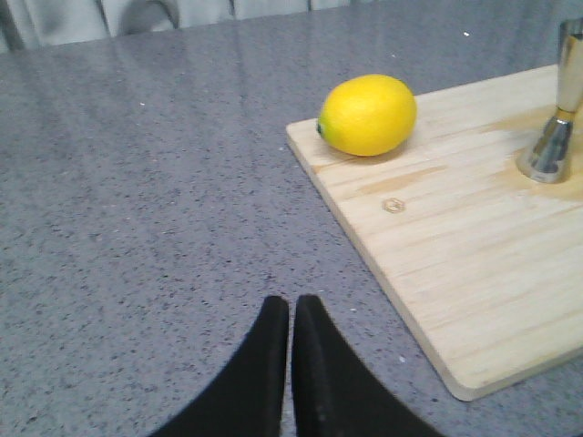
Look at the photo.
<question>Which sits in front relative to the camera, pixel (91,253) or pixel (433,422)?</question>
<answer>pixel (433,422)</answer>
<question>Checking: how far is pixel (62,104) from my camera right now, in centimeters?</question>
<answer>49.9 cm</answer>
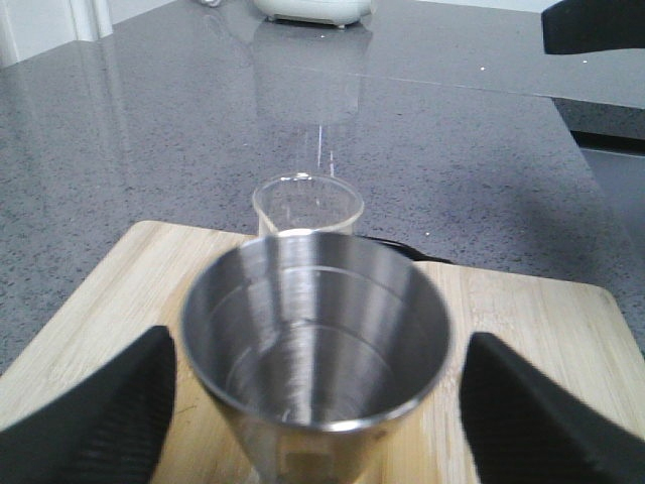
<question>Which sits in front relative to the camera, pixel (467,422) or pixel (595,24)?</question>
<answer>pixel (467,422)</answer>
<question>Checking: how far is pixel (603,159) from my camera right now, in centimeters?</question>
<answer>66.1 cm</answer>
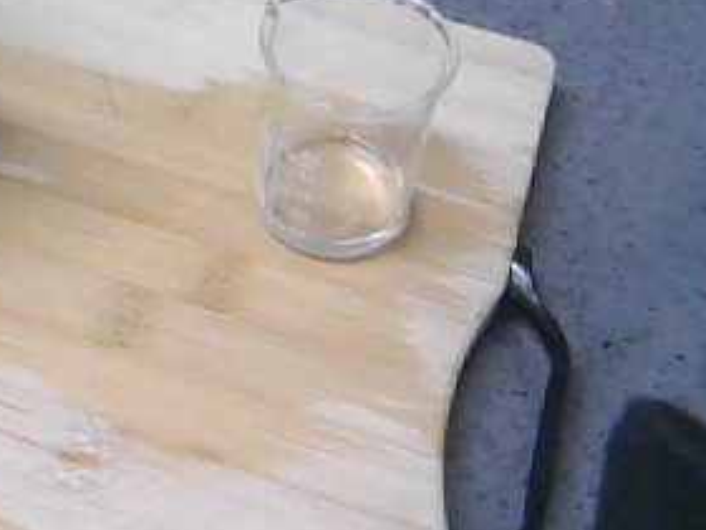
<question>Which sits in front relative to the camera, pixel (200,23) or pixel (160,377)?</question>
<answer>pixel (160,377)</answer>
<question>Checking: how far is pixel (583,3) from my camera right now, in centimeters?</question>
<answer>44.6 cm</answer>
